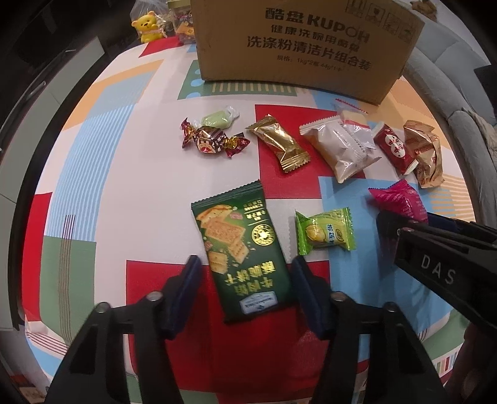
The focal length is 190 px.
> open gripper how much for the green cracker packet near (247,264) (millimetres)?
Maybe 46 mm.
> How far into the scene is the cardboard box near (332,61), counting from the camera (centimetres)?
I'd say 13.7 cm.
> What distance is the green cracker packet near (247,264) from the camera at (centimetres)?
Maybe 11.4 cm.
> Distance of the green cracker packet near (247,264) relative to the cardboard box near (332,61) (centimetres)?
About 20.9 cm apart.
